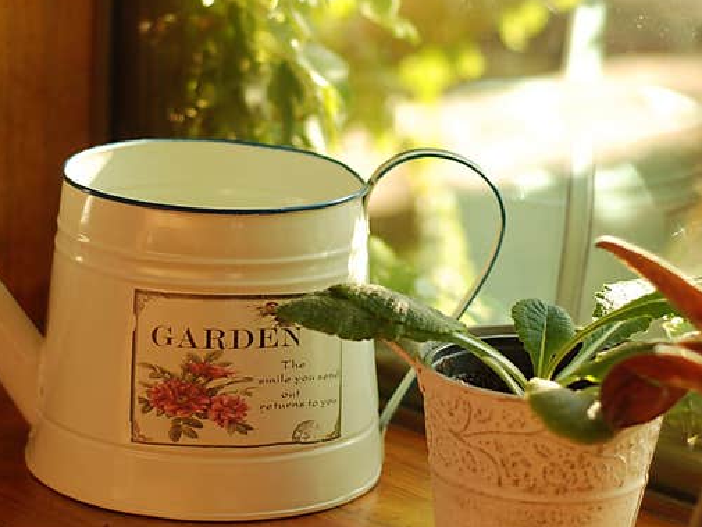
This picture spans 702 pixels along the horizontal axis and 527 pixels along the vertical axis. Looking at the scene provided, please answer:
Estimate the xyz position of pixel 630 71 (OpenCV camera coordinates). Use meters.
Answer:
(0.18, -0.12, 1.03)

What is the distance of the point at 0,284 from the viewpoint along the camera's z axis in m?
0.99

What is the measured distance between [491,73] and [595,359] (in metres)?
0.30

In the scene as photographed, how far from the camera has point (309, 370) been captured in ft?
3.05

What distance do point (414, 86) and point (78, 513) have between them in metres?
0.39

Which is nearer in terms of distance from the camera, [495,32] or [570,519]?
[570,519]

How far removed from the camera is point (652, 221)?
3.41ft

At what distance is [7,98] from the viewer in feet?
3.88

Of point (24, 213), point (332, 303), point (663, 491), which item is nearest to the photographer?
point (332, 303)

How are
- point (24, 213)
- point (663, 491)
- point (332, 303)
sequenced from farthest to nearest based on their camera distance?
1. point (24, 213)
2. point (663, 491)
3. point (332, 303)

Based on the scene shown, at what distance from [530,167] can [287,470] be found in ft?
0.95

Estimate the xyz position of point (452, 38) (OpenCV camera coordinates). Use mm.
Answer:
(70, -155, 1103)

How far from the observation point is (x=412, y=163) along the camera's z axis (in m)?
1.14

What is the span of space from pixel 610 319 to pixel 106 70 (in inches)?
21.7

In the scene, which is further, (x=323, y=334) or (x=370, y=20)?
(x=370, y=20)

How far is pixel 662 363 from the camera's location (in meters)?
0.72

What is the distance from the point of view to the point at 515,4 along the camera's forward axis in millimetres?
1068

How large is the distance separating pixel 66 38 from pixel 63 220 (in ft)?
1.03

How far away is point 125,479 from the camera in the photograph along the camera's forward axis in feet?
3.07

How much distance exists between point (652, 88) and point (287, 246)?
28 centimetres

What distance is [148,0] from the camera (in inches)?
48.4

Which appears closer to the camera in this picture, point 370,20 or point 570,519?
point 570,519

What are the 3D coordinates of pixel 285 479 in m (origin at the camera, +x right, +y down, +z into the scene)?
(-0.04, 0.13, 0.95)
